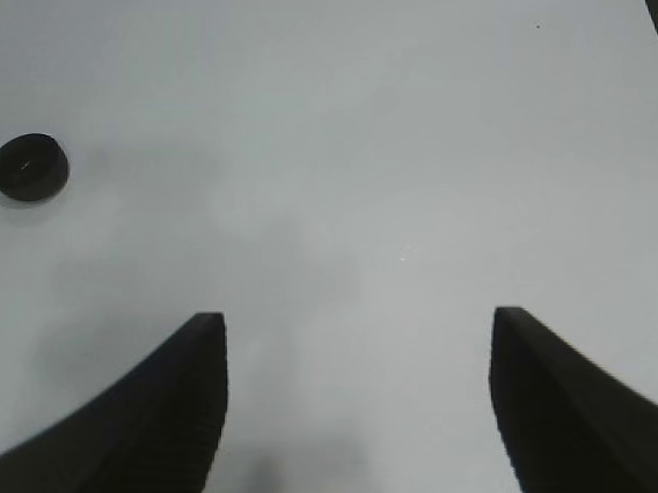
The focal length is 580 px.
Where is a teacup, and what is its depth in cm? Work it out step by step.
Pixel: (27, 166)
Edge pixels: (13, 138), (44, 200)
Span in the image = sqrt((44 - 13)^2 + (200 - 138)^2) = 69 px
Real span ≈ 4.8 cm
Distance = focal length * real span / span in the image = 580 * 4.8 / 69 = 40.3 cm
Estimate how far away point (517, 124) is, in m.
0.44
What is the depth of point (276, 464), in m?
0.31
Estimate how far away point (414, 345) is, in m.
0.34
